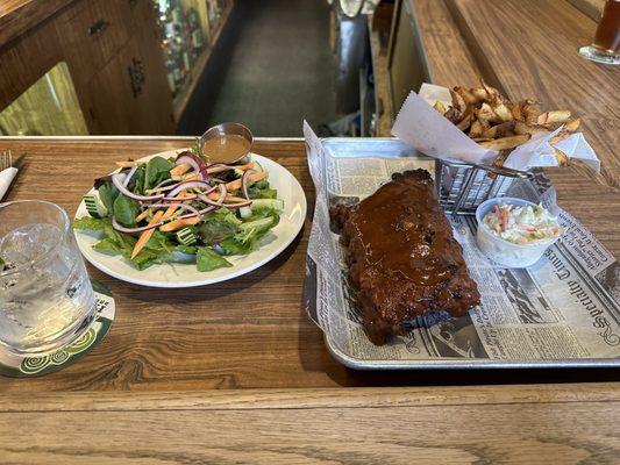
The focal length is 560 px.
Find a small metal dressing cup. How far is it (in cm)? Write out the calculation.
Pixel: (229, 133)
Edges: (205, 131), (251, 147)
Apparent span = √((251 - 205)² + (147 - 131)²) = 49 px
Real span ≈ 5.6 cm
Distance = focal length · real span / apparent span = 560 · 5.6 / 49 = 64.0 cm
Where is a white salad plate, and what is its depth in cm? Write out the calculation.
Pixel: (189, 269)
Edges: (95, 266), (305, 210)
Apparent span = √((305 - 95)² + (266 - 210)²) = 217 px
Real span ≈ 20.1 cm
Distance = focal length · real span / apparent span = 560 · 20.1 / 217 = 51.9 cm
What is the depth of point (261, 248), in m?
0.530
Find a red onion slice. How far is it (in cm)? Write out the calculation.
Pixel: (129, 193)
Edges: (112, 179), (158, 199)
Apparent span = √((158 - 112)² + (199 - 179)²) = 50 px
Real span ≈ 5.1 cm
Distance = focal length · real span / apparent span = 560 · 5.1 / 50 = 57.1 cm
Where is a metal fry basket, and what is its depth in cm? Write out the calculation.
Pixel: (471, 184)
Edges: (437, 190), (532, 174)
Apparent span = √((532 - 437)² + (190 - 174)²) = 96 px
Real span ≈ 10.3 cm
Distance = focal length · real span / apparent span = 560 · 10.3 / 96 = 60.1 cm
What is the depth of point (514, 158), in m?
0.556
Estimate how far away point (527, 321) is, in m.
0.500
